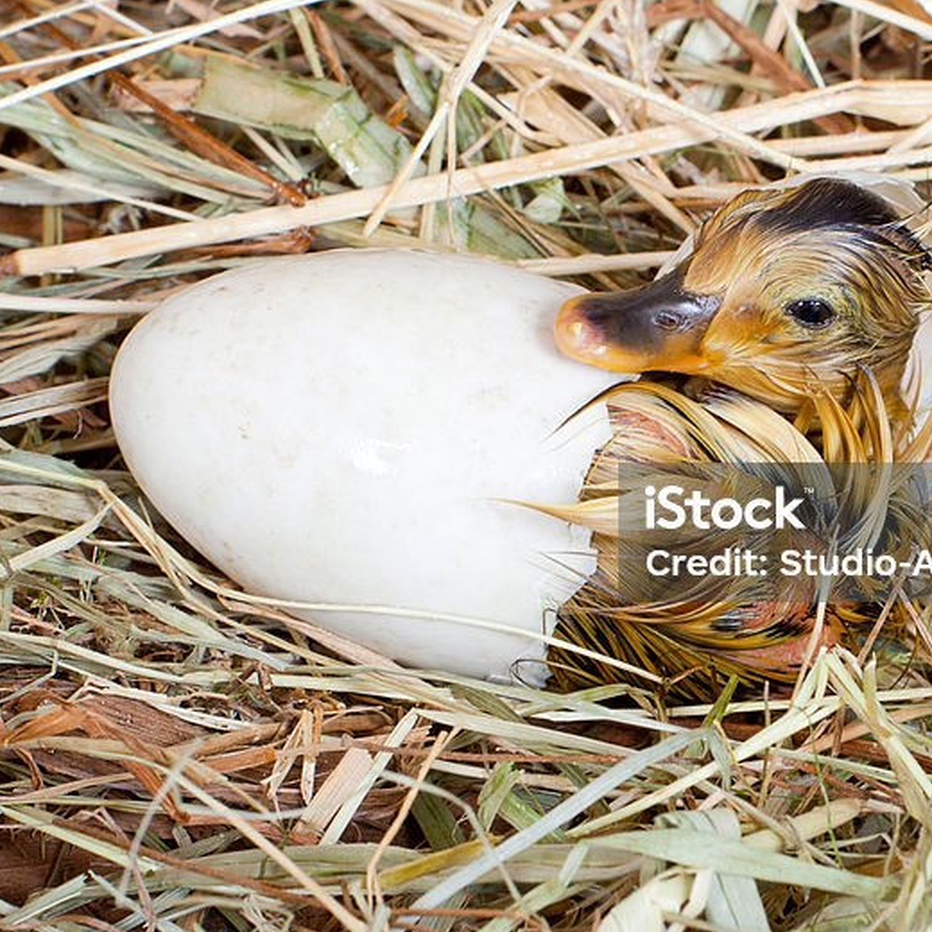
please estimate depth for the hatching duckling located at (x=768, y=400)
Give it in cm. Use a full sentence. In camera coordinates, the hatching duckling located at (x=768, y=400) has a depth of 21.4 cm.
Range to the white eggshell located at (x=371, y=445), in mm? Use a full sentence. Seen from the camera, the white eggshell located at (x=371, y=445) lies at a depth of 206 mm.
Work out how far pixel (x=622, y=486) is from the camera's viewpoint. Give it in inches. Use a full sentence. The estimated depth of pixel (x=622, y=486) from the camera is 8.1 in.
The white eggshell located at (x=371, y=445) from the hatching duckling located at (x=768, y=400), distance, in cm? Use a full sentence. Going straight from the white eggshell located at (x=371, y=445) to the hatching duckling located at (x=768, y=400) covers 4.3 cm.
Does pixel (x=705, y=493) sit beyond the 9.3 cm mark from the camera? Yes.
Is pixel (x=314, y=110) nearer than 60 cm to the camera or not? Yes.
